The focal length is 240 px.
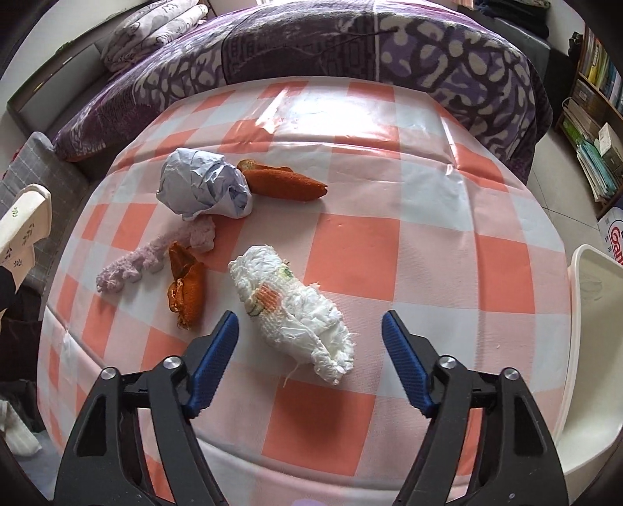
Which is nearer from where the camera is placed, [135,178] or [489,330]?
[489,330]

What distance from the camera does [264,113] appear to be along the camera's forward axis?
228 millimetres

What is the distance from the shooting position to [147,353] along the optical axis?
0.14m

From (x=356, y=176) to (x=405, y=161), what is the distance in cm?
4.4

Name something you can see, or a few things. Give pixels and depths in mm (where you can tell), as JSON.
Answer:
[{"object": "fuzzy lilac strip", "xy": [156, 252], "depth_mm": 170}, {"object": "crumpled grey paper ball", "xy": [203, 186], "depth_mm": 145}, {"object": "purple quilt", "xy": [350, 42]}, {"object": "smaller orange scrap", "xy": [186, 287], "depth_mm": 143}, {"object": "frayed white cloth roll", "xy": [292, 307], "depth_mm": 114}]

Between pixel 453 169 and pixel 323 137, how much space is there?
116mm

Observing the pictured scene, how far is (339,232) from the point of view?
159 mm

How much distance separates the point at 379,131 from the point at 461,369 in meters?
0.20

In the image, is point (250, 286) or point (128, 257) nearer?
point (250, 286)

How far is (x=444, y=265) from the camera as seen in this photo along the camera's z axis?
137 millimetres

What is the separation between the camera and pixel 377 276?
0.14 meters

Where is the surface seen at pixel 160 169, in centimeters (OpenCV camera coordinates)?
(-17.4, -9.8, 22.4)

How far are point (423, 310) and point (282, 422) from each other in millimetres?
106

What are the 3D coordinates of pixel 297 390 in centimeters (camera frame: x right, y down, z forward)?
(-0.8, 7.8, 12.1)

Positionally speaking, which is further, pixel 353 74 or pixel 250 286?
pixel 353 74

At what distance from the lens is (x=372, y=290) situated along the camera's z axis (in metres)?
0.14

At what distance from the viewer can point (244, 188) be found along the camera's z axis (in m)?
0.16

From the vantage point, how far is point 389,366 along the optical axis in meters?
0.12
